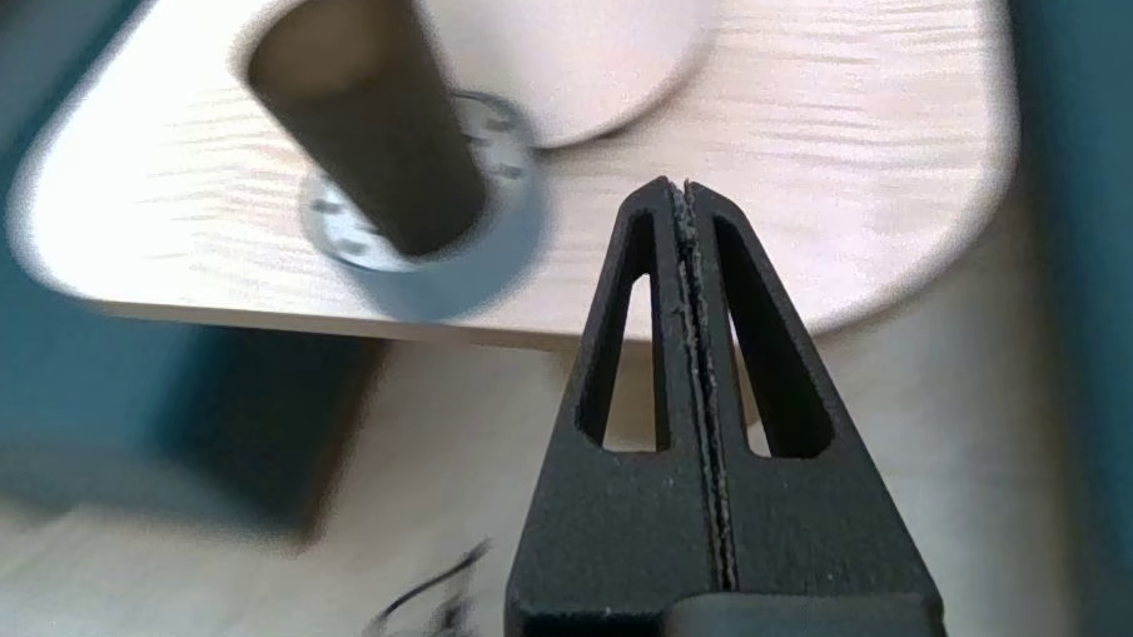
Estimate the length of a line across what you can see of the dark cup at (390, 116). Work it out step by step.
True size ~ 6.2 cm
Endpoints: (304, 148), (446, 96)
Size in pixels = sqrt((446 - 304)**2 + (148 - 96)**2) = 151 px
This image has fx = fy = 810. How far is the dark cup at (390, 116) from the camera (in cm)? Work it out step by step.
Distance = focal length * true size / size in pixels = 810 * 6.2 / 151 = 33.3 cm
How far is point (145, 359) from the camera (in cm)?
88.3
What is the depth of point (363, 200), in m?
0.354
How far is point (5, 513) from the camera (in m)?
1.385
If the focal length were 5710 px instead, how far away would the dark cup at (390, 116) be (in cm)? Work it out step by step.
Distance = focal length * true size / size in pixels = 5710 * 6.2 / 151 = 234.5 cm
